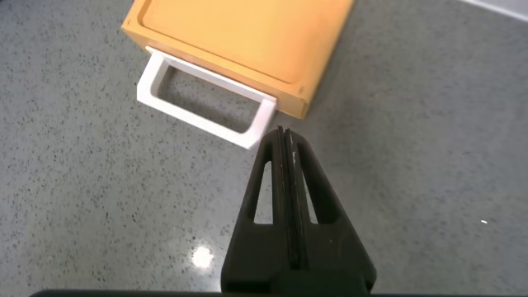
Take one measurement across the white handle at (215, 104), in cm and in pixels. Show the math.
Real span ≈ 14.6 cm
Endpoints: (143, 74), (266, 125)
Span in pixels = √((266 − 143)² + (125 − 74)²) = 133 px
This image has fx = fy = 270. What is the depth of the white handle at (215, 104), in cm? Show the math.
Depth = focal length × real span ÷ span in pixels = 270 × 14.6 ÷ 133 = 29.6 cm
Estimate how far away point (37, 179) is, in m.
0.329
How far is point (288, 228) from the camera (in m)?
0.077
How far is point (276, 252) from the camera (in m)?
0.070
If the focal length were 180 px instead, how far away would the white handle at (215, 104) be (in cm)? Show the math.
Depth = focal length × real span ÷ span in pixels = 180 × 14.6 ÷ 133 = 19.8 cm
